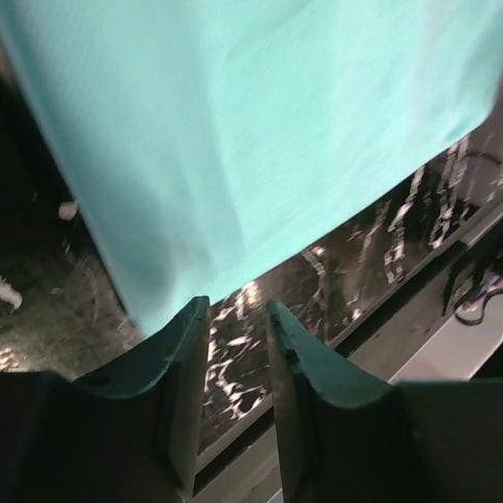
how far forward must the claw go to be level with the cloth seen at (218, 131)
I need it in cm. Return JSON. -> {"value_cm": 4.1}
